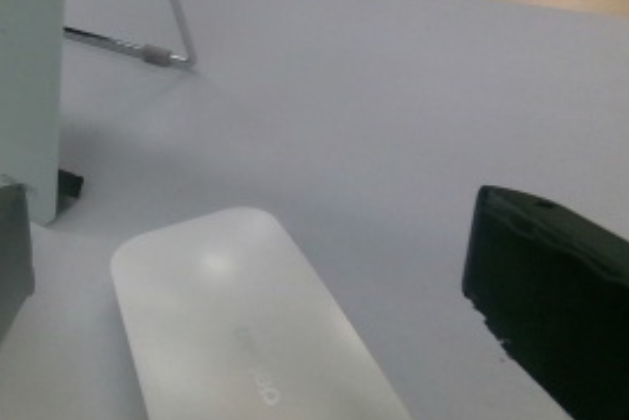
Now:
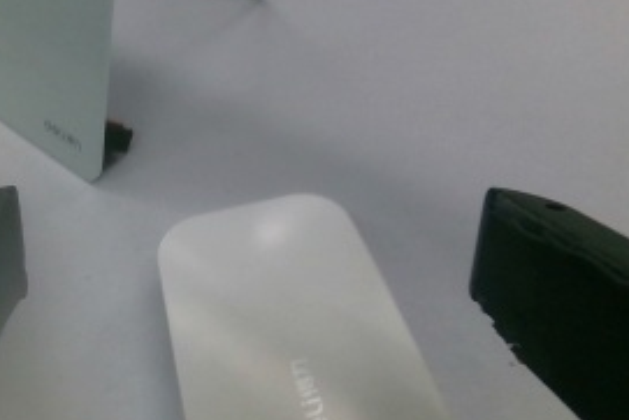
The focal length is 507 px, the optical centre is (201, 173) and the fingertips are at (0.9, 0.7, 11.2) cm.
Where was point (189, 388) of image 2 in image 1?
[145, 373]
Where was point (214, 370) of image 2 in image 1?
[167, 353]
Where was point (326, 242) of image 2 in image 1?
[263, 244]
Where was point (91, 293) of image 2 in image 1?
[50, 318]
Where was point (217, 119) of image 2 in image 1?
[160, 166]
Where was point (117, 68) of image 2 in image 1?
[66, 129]
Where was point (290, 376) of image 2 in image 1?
[238, 356]
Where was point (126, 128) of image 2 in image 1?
[77, 176]
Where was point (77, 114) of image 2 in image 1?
[31, 162]
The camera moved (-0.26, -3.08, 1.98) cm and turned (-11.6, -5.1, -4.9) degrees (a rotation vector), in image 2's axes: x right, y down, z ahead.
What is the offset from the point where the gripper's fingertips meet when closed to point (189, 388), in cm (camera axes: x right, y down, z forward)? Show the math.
Match in image 1: (145, 373)
Lens distortion: small
Without the rotation = (145, 373) rotated by (11.6, 5.1, 4.9) degrees = (181, 258)
Disparity in y = 258 - 388 = -130 px
Pixels from centre = 258 - 173 = 85 px
Depth = (focal length * move down - pixels from centre * move ahead) / disparity = (507 * (-3.08) - 85 * 1.98) / (-130) = (-1561.56 - 168.3) / (-130) = -1729.86 / (-130) = 13.3 cm
Right of the camera = (x - centre x) * depth / focal length = (189 - 201) * 13.3 / 507 = -0.3 cm
Down from the camera = (y - centre y) * depth / focal length = (388 - 173) * 13.3 / 507 = 5.6 cm
From the fingertips = (right, down, depth) - fingertips = (-0.3, 5.6, 13.3) - (0.9, 0.7, 11.2) = (-1.2, 4.9, 2.1) cm
Between the fingers? no
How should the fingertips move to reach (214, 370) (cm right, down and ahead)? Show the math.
Match in image 1: (167, 353)
Lens distortion: small
Without the rotation = (167, 353) rotated by (11.6, 5.1, 4.9) degrees = (203, 242)
Disparity in y = 242 - 370 = -128 px
Pixels from centre = 242 - 173 = 69 px
Depth = (focal length * move down - pixels from centre * move ahead) / disparity = (507 * (-3.08) - 69 * 1.98) / (-128) = (-1561.56 - 136.62) / (-128) = -1698.18 / (-128) = 13.3 cm
Right of the camera = (x - centre x) * depth / focal length = (214 - 201) * 13.3 / 507 = 0.3 cm
Down from the camera = (y - centre y) * depth / focal length = (370 - 173) * 13.3 / 507 = 5.2 cm
From the fingertips = (right, down, depth) - fingertips = (0.3, 5.2, 13.3) - (0.9, 0.7, 11.2) = (-0.6, 4.5, 2.1) cm
Between the fingers? no
